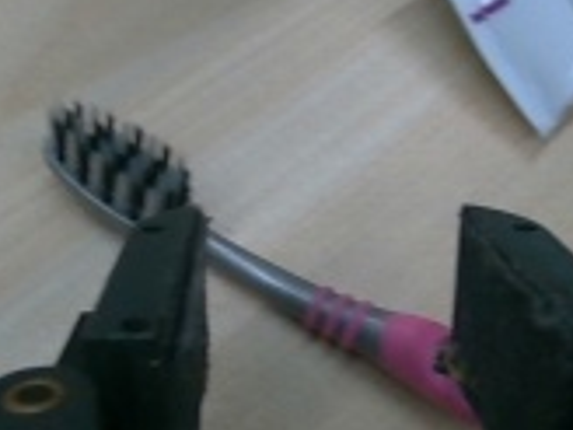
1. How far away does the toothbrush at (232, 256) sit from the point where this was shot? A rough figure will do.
14 cm
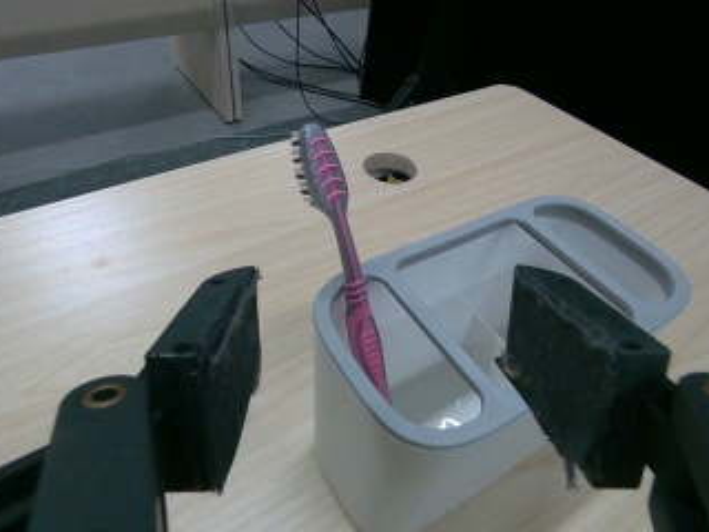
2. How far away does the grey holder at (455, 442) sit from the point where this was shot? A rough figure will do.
14 cm
